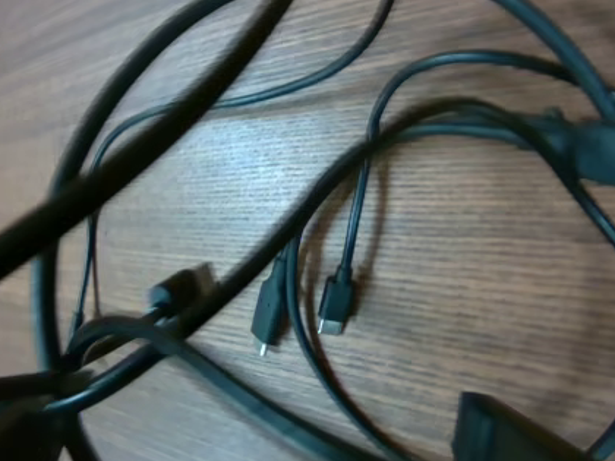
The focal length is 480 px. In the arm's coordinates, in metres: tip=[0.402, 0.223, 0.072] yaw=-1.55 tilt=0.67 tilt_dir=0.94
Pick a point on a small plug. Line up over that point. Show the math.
Small plug: at (334, 313)
Going straight down, the gripper lands at: (394, 335)
Offset right in the image ≈ -0.020 m
Offset up in the image ≈ 0.006 m
Image right, in the arm's axes = (cos(yaw), sin(yaw)) = (cos(-1.55), sin(-1.55)) = (0.021, -1.000)
Image up, in the arm's axes = (-sin(yaw), cos(yaw)) = (1.000, 0.021)
Move = offset right × image right + offset up × image up = -0.020 × (0.021, -1.000) + 0.006 × (1.000, 0.021) = (0.006, 0.020) m
New position = tip + move = (0.402, 0.223) + (0.006, 0.020) = (0.408, 0.243) m
Length of the move = √(0.006² + 0.020²) = 0.021 m
Lined up already (within 0.02 m)? 0.021 ≥ 0.02, so no
